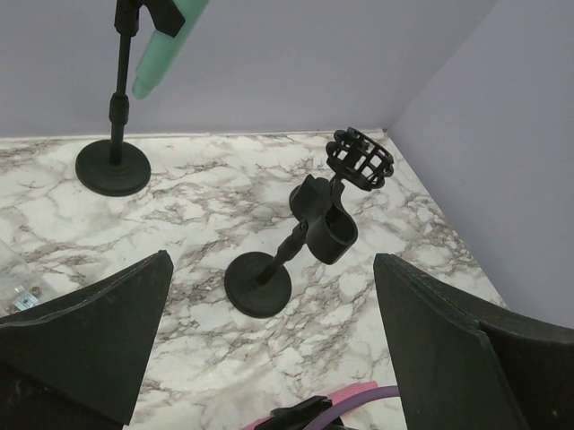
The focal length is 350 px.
Suppose you stand behind the camera facing the same way. Which shoulder, right or left, is the mint-green microphone farther from?
Right
If the mint-green microphone were pushed to the left in the image, would it end up nearer the photo's centre?
No
